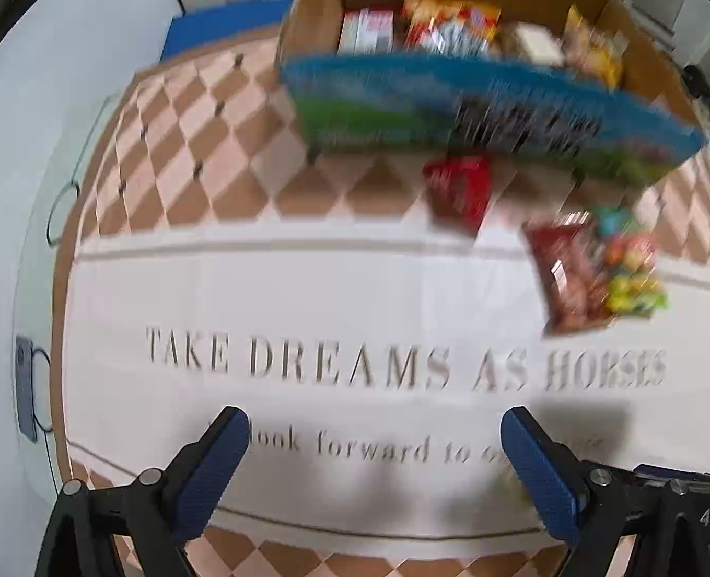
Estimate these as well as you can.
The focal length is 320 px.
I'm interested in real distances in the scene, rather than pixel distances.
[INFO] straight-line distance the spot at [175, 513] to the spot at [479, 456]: 22.1 centimetres
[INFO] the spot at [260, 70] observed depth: 29.3 centimetres
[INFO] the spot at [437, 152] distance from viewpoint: 25.2 centimetres
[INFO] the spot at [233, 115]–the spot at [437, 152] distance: 20.8 centimetres
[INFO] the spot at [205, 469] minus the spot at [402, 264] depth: -16.2 centimetres
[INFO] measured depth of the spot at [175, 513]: 5.4 centimetres
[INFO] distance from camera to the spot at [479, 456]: 20.9 centimetres
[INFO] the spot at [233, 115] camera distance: 28.4 centimetres
